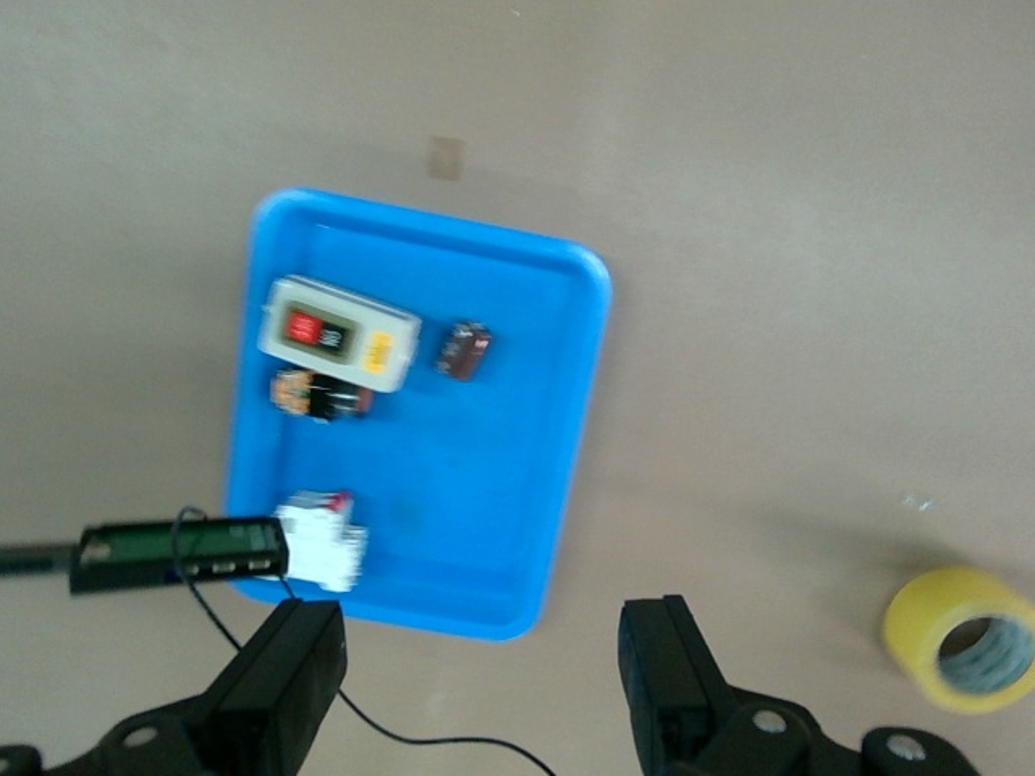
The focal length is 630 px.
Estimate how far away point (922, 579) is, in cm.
54.1
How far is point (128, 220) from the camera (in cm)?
47.4
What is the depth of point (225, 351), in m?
0.498
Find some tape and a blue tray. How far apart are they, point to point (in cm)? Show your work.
Tape: at (950, 605), depth ≈ 50.9 cm
Blue tray: at (458, 469), depth ≈ 52.1 cm
Gap across the image ≈ 41.9 cm
Depth gap = 52.1 - 50.9 = 1.2 cm
Distance = √(gap across the image² + depth gap²) = √(41.9² + 1.2²) = 41.9 cm
